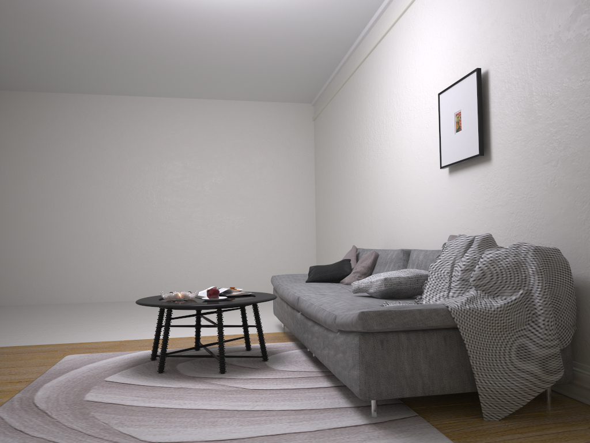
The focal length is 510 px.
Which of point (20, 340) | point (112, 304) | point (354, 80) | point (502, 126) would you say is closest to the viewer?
point (502, 126)

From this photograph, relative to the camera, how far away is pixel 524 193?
2942 mm

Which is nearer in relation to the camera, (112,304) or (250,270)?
(112,304)

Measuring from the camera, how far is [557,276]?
7.96ft

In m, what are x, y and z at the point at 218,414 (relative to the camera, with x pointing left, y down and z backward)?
(0.45, 0.89, -2.36)

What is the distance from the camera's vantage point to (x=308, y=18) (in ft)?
17.8

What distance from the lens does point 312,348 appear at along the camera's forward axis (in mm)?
3172

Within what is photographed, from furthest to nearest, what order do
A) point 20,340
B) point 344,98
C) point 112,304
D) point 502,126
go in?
1. point 112,304
2. point 344,98
3. point 20,340
4. point 502,126

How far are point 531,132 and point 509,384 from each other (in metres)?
1.42

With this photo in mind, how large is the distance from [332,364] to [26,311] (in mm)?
5721

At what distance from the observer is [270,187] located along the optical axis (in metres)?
8.46

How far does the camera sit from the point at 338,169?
7076 mm

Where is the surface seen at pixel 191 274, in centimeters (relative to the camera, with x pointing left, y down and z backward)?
(197, 83, -811)

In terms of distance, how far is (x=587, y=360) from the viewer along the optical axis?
2461mm

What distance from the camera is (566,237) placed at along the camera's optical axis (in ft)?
8.55

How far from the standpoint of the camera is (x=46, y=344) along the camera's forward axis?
435cm

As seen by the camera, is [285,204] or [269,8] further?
[285,204]

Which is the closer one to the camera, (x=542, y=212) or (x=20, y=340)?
(x=542, y=212)

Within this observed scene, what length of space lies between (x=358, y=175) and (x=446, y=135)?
8.08 feet

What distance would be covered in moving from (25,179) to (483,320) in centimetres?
751

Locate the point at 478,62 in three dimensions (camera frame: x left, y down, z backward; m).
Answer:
(-1.10, -1.07, -3.43)

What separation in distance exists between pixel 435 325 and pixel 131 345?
112 inches

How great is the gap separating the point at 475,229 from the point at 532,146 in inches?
30.8
